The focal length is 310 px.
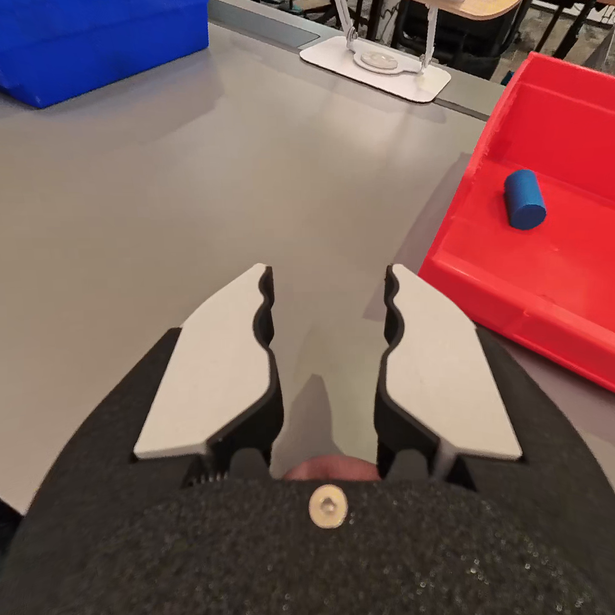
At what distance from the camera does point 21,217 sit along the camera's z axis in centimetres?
24.6

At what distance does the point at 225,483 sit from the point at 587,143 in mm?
452

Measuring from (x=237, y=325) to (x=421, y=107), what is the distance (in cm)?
47.8

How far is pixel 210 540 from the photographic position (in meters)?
0.049

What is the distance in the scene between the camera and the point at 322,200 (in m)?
0.287

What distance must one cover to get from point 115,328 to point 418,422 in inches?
7.72

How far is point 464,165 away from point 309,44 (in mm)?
378

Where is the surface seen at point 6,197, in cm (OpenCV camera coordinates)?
(-22.9, -8.7, 25.6)

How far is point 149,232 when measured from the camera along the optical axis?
248mm

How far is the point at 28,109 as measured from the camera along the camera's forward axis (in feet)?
1.066

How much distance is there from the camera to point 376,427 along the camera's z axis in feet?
0.260

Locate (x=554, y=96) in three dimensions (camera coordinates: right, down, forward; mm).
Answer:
(259, -221, 291)

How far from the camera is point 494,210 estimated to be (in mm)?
296

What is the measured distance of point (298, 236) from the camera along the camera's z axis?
0.259m

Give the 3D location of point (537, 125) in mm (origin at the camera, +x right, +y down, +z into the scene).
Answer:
(258, -205, 316)

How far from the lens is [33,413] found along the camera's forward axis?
0.572ft

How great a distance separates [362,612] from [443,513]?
0.017 metres

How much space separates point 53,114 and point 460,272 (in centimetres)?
41.2

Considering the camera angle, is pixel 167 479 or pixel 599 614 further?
pixel 167 479
